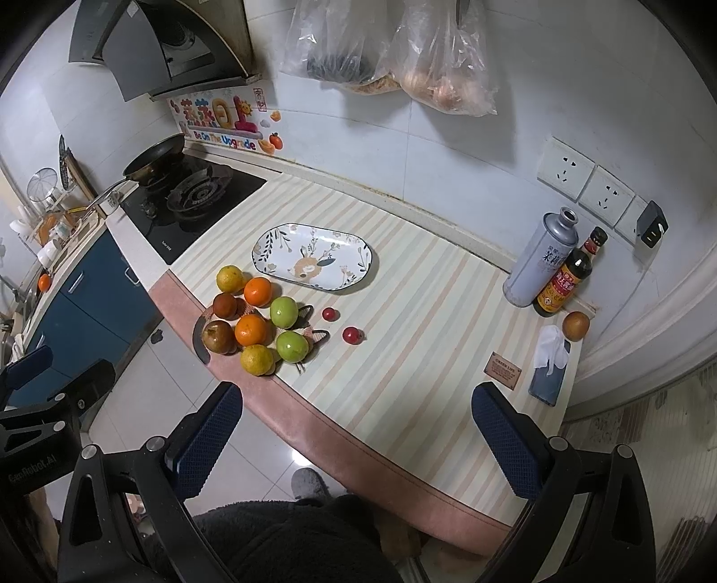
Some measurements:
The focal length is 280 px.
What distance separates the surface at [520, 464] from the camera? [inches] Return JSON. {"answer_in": 2.7}
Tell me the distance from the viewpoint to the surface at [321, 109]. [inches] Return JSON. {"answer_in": 21.2}
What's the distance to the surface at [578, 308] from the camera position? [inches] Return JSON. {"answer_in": 19.5}
